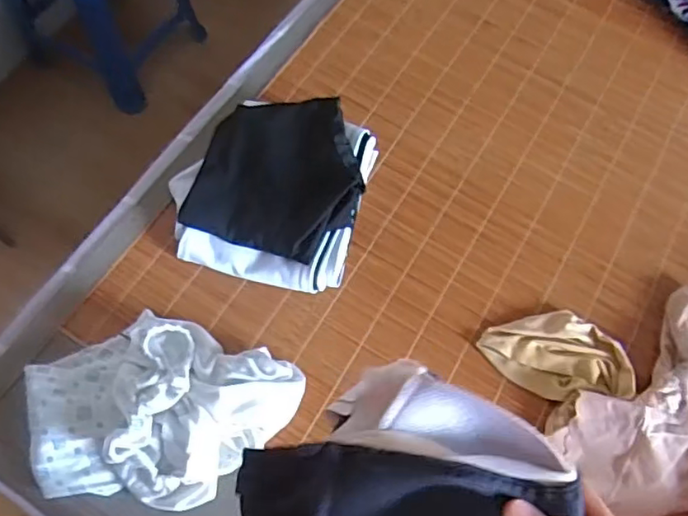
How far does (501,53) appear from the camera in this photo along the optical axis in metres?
0.997

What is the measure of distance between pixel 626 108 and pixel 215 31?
116.7 cm

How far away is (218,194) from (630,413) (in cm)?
58.8

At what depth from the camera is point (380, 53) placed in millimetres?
969

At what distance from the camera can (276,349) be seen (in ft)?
2.511

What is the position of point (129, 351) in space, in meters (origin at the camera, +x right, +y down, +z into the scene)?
(-0.254, 0.111, 0.695)

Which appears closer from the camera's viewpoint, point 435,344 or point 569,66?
point 435,344

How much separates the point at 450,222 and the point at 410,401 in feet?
1.794

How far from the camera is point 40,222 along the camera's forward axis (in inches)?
57.17

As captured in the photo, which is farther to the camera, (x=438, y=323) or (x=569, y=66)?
(x=569, y=66)

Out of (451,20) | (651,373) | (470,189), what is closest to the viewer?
(651,373)

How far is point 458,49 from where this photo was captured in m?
0.987

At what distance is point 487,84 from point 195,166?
492 mm

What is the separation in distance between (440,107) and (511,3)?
0.875 ft

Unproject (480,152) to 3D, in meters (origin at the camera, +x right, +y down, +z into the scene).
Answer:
(0.212, -0.164, 0.910)

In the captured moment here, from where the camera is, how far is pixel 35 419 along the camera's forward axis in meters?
0.660

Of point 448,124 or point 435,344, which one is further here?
point 448,124

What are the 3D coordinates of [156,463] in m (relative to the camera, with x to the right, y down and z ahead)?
(-0.207, 0.228, 0.650)

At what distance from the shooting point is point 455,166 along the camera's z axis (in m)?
0.894

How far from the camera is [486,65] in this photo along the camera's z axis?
981mm

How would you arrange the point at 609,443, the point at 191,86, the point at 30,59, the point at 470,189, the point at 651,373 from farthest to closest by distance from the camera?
the point at 191,86, the point at 30,59, the point at 470,189, the point at 651,373, the point at 609,443

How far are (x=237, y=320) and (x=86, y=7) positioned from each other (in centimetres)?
97.6

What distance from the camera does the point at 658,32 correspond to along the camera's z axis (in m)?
1.031
